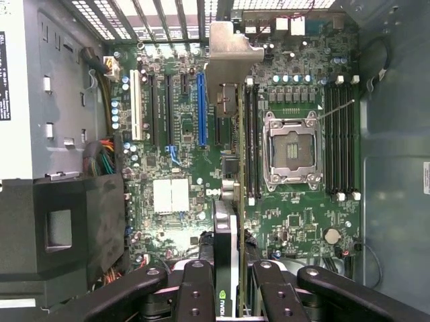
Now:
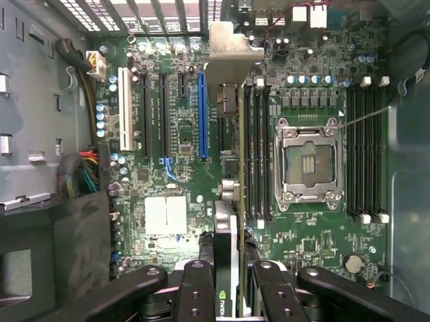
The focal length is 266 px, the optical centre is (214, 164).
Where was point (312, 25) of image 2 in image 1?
[292, 33]
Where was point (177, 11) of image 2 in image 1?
[179, 21]
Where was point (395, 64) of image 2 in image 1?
[365, 64]
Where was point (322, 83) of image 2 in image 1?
[303, 81]
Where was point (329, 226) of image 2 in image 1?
[311, 204]
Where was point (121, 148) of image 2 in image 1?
[133, 138]
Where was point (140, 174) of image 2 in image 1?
[148, 160]
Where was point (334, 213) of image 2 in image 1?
[315, 193]
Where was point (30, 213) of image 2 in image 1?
[69, 183]
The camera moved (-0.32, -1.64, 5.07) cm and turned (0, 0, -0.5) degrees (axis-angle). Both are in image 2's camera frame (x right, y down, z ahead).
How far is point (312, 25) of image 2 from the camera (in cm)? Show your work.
Same point in image 1: (292, 33)
Lens distortion: small
Without the rotation = (292, 33) rotated by (0, 0, 0.5) degrees = (293, 34)
Shift in x = 293 − 312 = -19 px
Pixels from centre = 293 − 214 = 79 px
Depth = (focal length × move right − pixels from centre × move ahead) / shift = (266 × (-0.32) − 79 × 5.07) / (-19) = (-85.12 − 400.53) / (-19) = -485.65 / (-19) = 25.6 cm
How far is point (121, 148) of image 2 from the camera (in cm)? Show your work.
Same point in image 1: (133, 138)
Lens distortion: small
Without the rotation = (133, 138) rotated by (0, 0, 0.5) degrees = (133, 137)
Shift in x = 133 − 121 = 12 px
Pixels from centre = 133 − 214 = -81 px
Depth = (focal length × move right − pixels from centre × move ahead) / shift = (266 × (-0.32) − (-81) × 5.07) / 12 = (-85.12 − (-410.67)) / 12 = 325.55 / 12 = 27.1 cm
